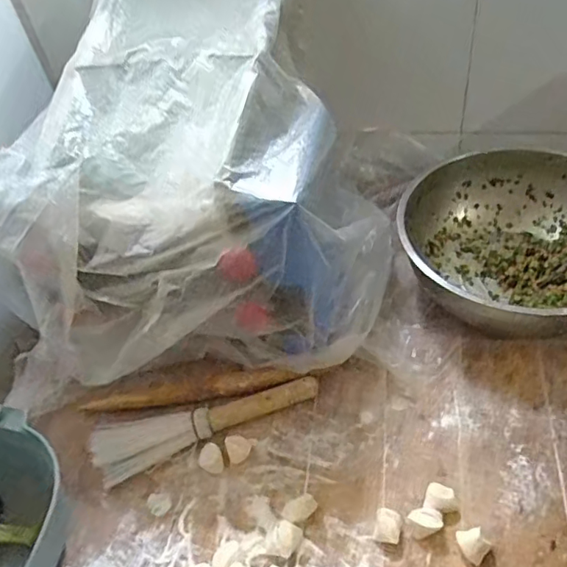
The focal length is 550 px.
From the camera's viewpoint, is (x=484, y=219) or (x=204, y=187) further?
(x=484, y=219)

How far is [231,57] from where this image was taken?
58.9 cm

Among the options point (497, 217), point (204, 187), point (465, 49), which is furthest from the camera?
point (465, 49)

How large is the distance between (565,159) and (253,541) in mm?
615

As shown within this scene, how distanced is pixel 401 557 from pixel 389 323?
0.283 m

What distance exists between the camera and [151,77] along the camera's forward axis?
0.611 meters

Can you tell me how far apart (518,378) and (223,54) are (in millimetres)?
488

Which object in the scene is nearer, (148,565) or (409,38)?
(148,565)

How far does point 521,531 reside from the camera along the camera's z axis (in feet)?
1.666

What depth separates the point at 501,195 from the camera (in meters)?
0.793

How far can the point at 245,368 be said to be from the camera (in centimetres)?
65.2

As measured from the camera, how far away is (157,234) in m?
0.540

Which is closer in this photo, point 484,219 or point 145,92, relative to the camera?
point 145,92

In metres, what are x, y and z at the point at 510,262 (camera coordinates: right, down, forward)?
(0.312, -0.029, 0.741)

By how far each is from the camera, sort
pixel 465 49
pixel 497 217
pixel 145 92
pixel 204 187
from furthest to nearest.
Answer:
pixel 465 49 → pixel 497 217 → pixel 145 92 → pixel 204 187

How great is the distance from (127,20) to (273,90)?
0.753 feet

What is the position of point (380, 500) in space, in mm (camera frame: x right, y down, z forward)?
(100, 223, 553)

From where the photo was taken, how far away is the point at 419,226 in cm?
77.2

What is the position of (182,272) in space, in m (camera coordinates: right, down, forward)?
(-0.095, -0.010, 0.537)

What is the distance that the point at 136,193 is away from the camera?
57.9cm

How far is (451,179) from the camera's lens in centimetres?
78.6

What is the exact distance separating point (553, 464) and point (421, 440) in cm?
13.5

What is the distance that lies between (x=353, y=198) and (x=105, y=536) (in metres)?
0.525
